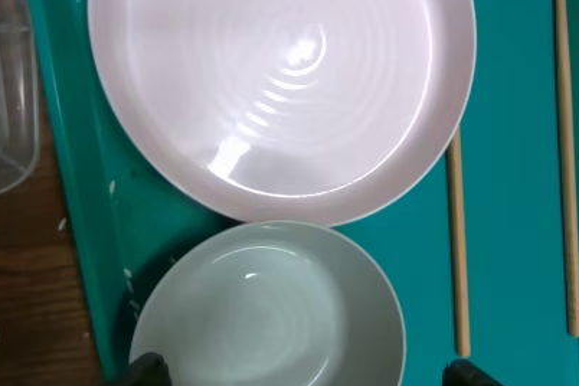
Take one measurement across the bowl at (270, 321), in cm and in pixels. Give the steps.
Real size ≈ 11.9 cm
Opposite edges: (131, 346), (405, 346)
Apparent size = 405 - 131 = 274 px
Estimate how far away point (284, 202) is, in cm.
23.8
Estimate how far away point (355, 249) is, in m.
0.209
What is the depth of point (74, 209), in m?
0.205
